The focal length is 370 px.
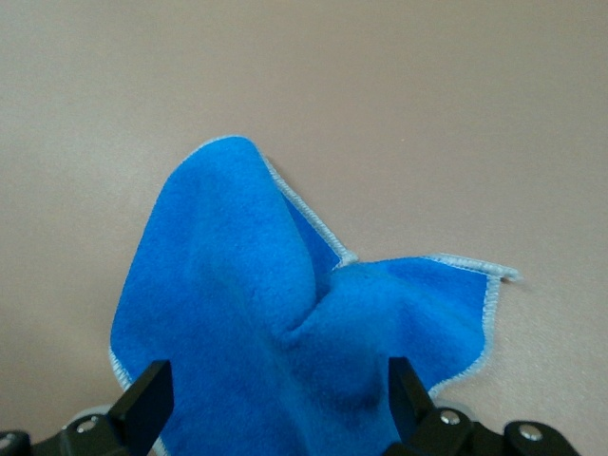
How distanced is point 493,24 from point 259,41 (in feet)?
0.513

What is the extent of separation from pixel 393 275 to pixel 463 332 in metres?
0.041

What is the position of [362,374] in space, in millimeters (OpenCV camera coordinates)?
(23, 59, 148)

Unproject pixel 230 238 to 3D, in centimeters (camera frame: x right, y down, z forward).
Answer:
(-3.5, 0.4, 16.9)

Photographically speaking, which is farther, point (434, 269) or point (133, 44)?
point (133, 44)

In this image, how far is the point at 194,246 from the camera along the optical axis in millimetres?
202

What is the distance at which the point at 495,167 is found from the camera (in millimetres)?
205

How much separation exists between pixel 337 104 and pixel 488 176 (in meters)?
0.101

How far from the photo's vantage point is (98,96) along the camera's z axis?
0.926ft

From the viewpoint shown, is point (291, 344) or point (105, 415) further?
point (291, 344)

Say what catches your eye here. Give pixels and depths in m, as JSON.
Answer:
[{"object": "brown bench", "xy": [427, 104], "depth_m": 0.224}, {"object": "cloth", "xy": [285, 332], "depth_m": 0.140}]

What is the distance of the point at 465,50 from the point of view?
22.9 cm

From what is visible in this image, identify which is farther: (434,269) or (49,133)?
(49,133)

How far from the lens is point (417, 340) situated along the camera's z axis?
0.167 meters

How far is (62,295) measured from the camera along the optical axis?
23.8 centimetres

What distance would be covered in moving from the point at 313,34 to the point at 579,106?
17.1 cm

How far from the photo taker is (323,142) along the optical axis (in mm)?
231

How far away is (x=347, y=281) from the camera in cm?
15.7
